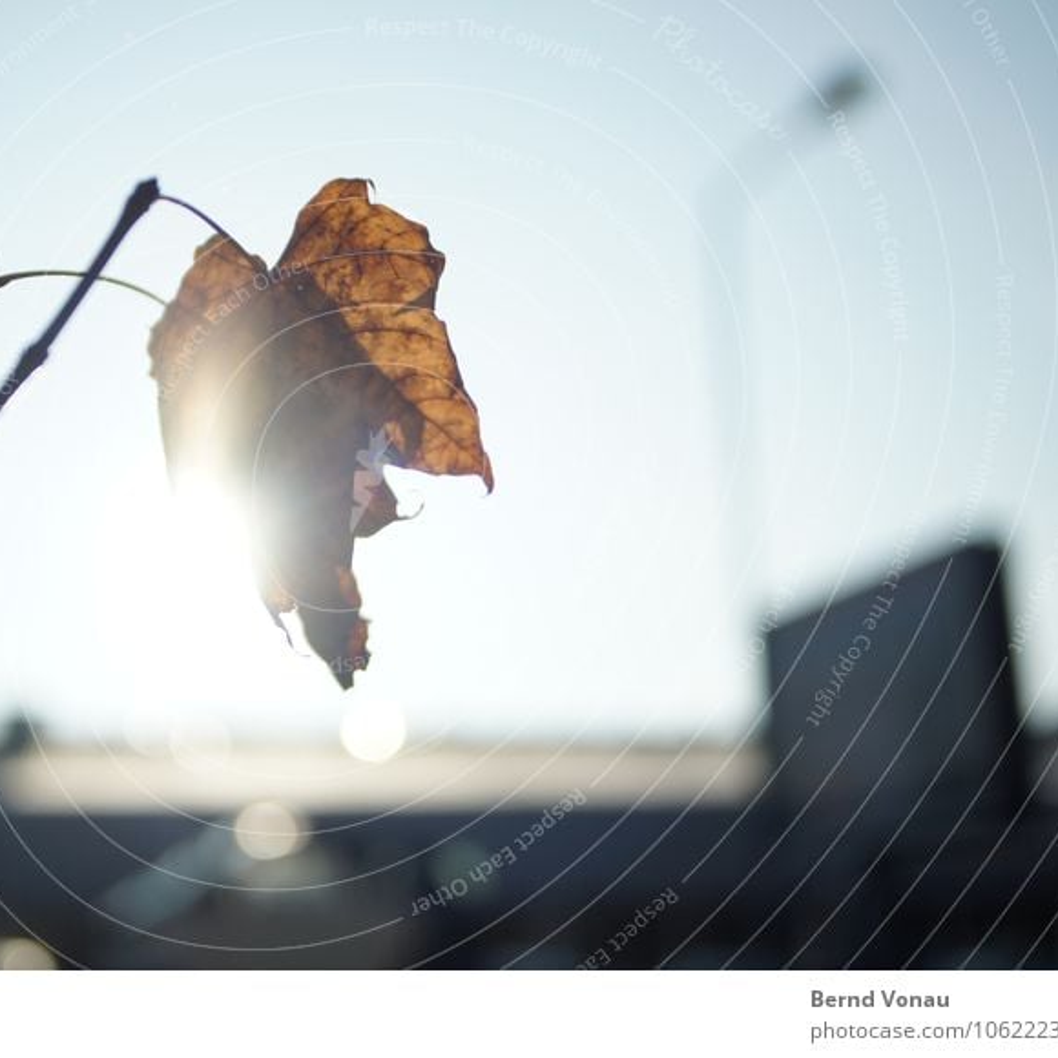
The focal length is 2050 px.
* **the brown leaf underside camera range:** 17 inches
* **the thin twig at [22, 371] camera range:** 16 inches
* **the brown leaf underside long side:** 4 inches
